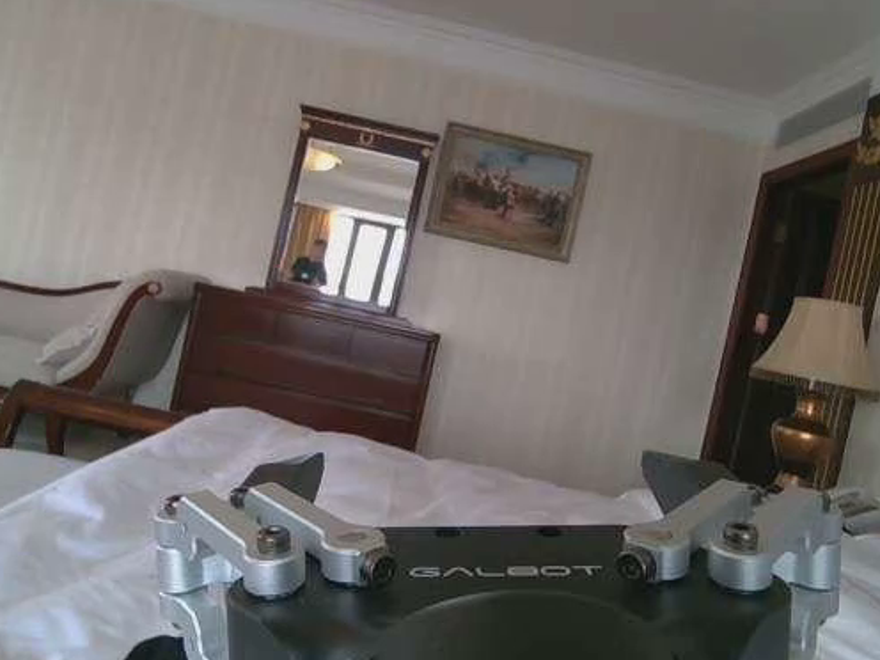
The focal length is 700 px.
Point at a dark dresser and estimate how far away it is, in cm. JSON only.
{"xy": [330, 368], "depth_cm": 320.8}
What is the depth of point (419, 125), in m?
3.696
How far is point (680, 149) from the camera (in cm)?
377.1
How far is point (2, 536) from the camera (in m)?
0.756
